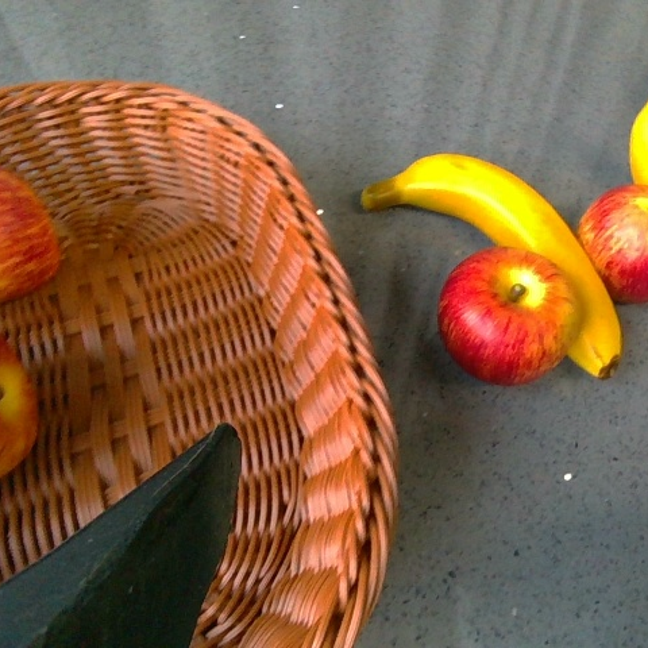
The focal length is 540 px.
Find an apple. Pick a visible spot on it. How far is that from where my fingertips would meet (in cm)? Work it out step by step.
Where the fingertips would meet: at (450, 446), depth ≈ 10.2 cm
Apple: at (508, 309), depth ≈ 25.5 cm
Forward = object depth − fingertip depth = 25.5 − 10.2 = 15.3 cm
Right of the fingertips ≈ 4.1 cm
Down from the fingertips ≈ -3.2 cm
Distance = √(forward² + right² + down²) = √(15.3² + 4.1² + (-3.2)²) = 16.2 cm
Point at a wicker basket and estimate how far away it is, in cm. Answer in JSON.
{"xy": [196, 309], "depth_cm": 28.5}
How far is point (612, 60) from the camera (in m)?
0.490
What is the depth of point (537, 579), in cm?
25.8
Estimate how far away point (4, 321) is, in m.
0.265
